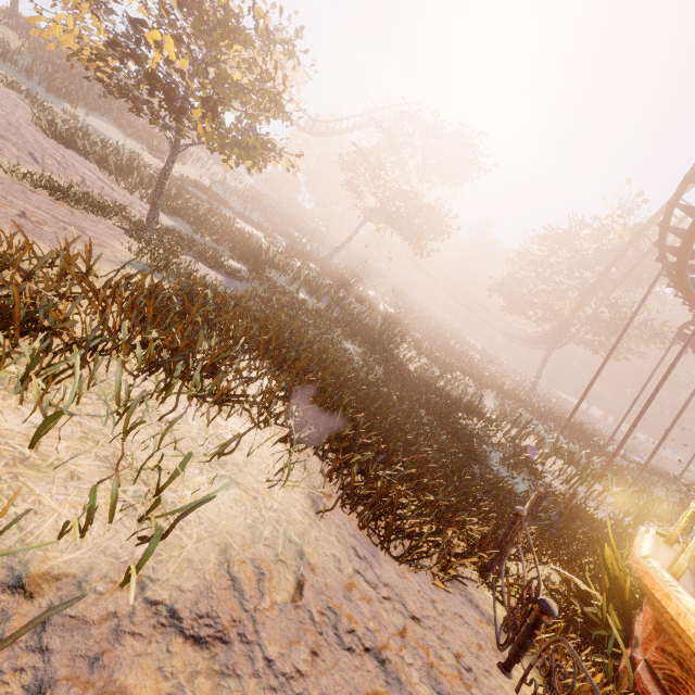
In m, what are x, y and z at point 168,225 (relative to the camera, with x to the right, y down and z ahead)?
(-6.43, -4.40, 12.52)

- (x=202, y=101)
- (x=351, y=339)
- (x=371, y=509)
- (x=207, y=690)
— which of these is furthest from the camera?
(x=351, y=339)

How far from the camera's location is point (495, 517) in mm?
7121

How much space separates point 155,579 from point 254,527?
72cm

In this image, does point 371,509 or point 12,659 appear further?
point 371,509

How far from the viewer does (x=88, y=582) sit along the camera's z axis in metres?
1.37

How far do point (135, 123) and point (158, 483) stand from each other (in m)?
36.9

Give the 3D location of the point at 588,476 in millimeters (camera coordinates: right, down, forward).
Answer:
(8414, 4502, 12156)

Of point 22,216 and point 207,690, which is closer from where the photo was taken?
point 207,690

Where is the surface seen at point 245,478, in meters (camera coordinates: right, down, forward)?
(-0.74, 0.95, 2.52)

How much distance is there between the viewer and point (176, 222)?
13.4 m

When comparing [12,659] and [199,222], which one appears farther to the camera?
[199,222]

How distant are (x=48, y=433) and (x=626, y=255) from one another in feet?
110

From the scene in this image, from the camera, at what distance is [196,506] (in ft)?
5.03

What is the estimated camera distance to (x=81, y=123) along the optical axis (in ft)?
65.0

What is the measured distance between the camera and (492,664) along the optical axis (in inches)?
117

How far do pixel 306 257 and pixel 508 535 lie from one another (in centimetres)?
2589

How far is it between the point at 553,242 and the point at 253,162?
3415cm

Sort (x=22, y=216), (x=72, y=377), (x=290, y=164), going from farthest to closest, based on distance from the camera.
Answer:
(x=290, y=164) → (x=22, y=216) → (x=72, y=377)

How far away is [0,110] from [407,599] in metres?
18.2

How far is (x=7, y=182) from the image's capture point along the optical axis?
300 inches

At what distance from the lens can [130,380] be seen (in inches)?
103

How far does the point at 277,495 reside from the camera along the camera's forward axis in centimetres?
262
